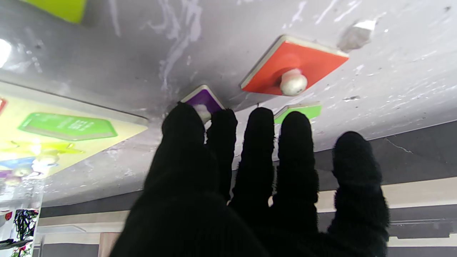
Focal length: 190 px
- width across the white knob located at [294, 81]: 1.3 centimeters
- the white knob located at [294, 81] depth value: 9.7 centimeters
